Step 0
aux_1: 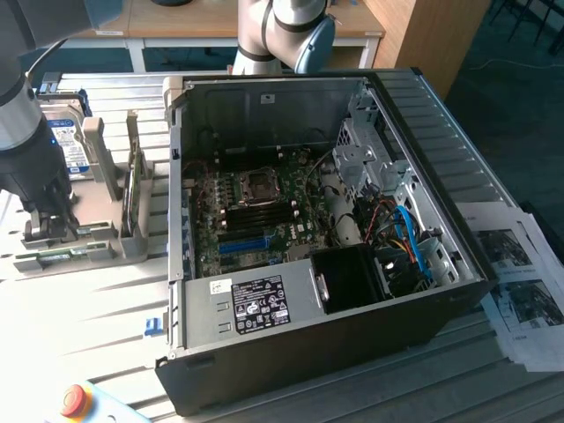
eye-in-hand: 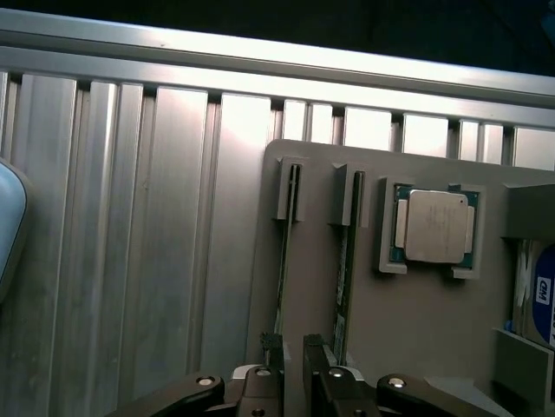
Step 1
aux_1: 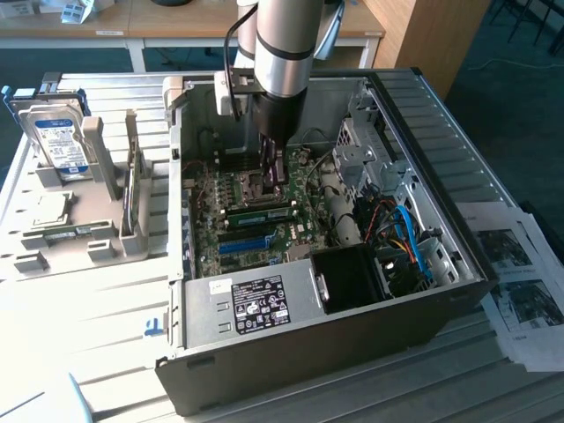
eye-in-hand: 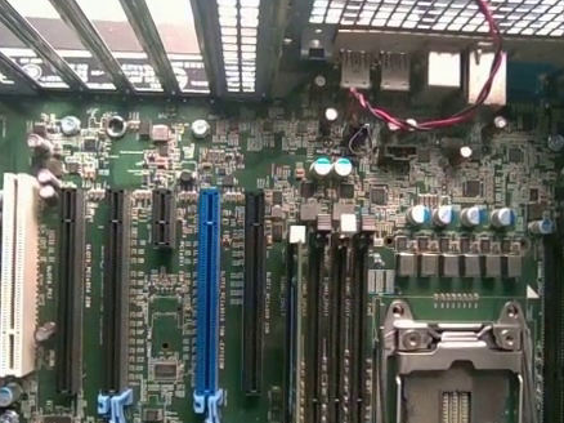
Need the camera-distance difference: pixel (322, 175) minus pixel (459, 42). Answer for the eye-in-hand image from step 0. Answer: -915 mm
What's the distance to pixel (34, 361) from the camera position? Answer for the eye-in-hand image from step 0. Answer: 203 mm
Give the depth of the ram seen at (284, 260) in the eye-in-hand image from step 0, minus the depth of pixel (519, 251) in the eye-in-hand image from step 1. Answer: -50 mm
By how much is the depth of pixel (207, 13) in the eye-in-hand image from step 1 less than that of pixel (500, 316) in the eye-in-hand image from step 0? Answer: 66 mm
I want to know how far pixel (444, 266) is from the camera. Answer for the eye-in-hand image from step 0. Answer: 216 mm
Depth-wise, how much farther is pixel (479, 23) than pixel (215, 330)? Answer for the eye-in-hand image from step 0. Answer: 928 mm
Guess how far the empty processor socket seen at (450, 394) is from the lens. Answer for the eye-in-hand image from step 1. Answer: 232 mm
